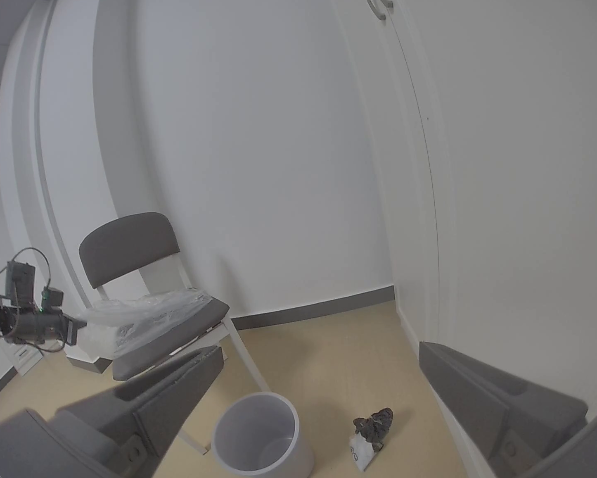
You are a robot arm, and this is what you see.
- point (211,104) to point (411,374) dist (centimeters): 140.2
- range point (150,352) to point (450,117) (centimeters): 79.4
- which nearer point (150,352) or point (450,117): point (450,117)
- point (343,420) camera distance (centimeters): 55.4
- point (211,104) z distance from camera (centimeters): 86.8
